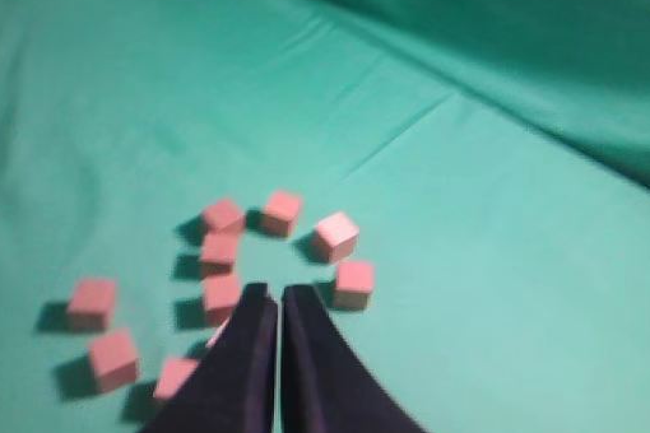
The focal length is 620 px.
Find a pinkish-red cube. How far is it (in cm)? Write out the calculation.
Pixel: (335, 233)
Opposite edges: (318, 252), (352, 222)
Span in pixels = sqrt((352 - 318)**2 + (252 - 222)**2) = 45 px
True span ~ 4.4 cm
Depth = focal length * true span / span in pixels = 620 * 4.4 / 45 = 60.6 cm
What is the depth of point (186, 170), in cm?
68.3
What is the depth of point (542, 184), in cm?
71.8
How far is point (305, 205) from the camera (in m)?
0.656
